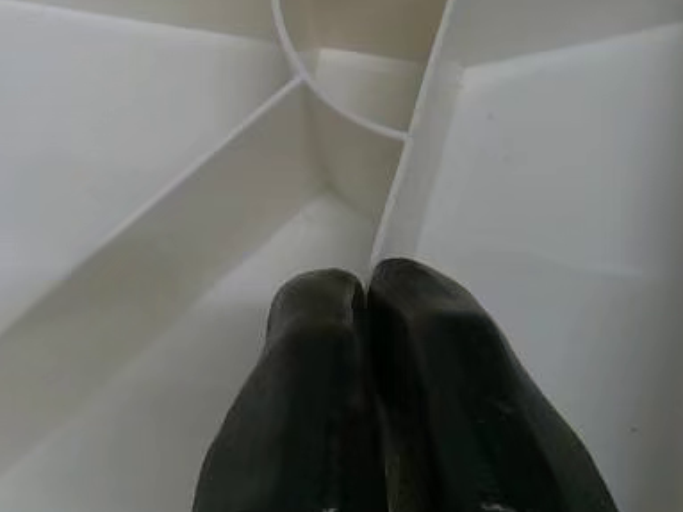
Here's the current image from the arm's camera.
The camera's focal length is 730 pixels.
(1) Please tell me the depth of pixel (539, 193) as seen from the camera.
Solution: ~5.2 inches
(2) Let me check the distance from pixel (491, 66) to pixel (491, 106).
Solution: ~0.4 inches
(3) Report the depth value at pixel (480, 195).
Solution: ~5.2 inches
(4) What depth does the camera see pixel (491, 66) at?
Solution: ~5.6 inches
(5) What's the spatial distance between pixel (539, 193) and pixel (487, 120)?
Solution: ~0.7 inches
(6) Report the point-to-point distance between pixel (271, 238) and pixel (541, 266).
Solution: ~1.9 inches
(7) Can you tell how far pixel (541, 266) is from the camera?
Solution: ~5.0 inches
